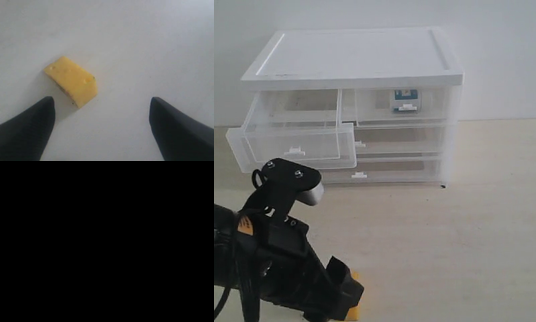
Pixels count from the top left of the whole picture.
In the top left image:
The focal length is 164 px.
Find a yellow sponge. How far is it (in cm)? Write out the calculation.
Location: (71, 81)
Endpoints: (62, 89), (83, 69)
Span in the image = √((83 - 62)² + (89 - 69)²) = 29 px
Real span ≈ 3.2 cm
Distance from the camera = focal length · real span / span in the image = 164 · 3.2 / 29 = 18.1 cm
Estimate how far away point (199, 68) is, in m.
0.267
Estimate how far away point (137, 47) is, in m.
0.256
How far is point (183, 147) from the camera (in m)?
0.076
